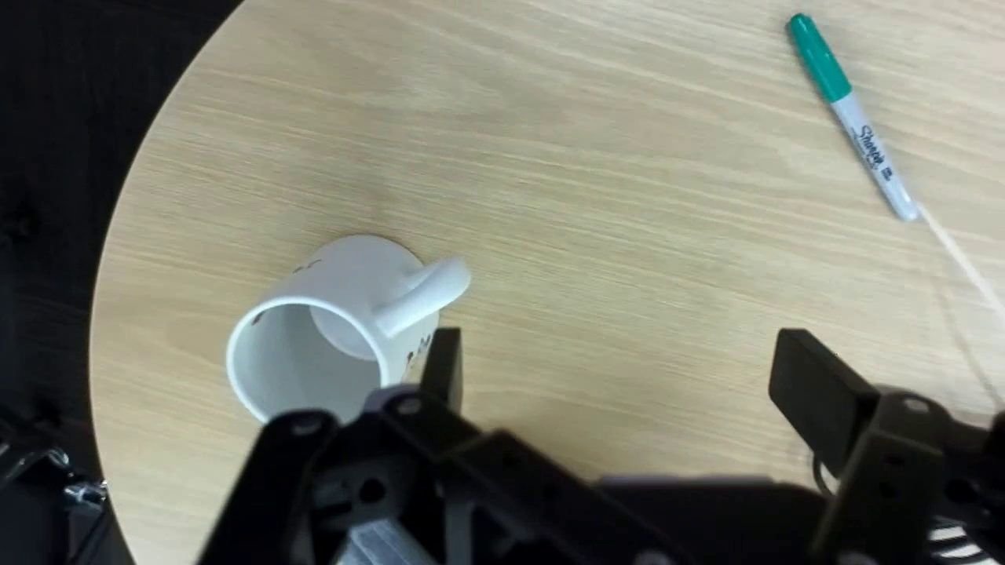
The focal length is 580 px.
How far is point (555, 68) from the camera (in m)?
0.34
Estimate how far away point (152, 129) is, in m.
0.38
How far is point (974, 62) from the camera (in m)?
0.32
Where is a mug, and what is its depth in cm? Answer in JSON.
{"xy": [358, 270], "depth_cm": 33.5}
